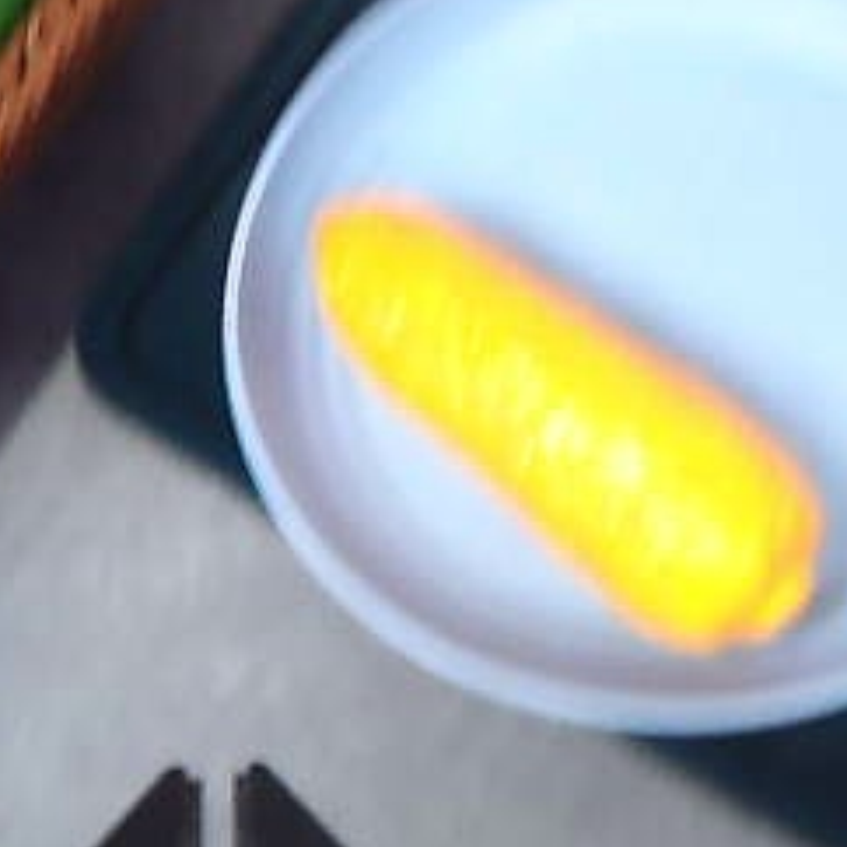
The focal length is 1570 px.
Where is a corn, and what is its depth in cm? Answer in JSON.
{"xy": [621, 453], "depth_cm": 32.2}
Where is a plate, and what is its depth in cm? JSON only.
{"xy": [768, 113], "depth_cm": 38.1}
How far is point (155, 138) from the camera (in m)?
0.440
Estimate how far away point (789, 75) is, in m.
0.381
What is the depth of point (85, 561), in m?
0.398
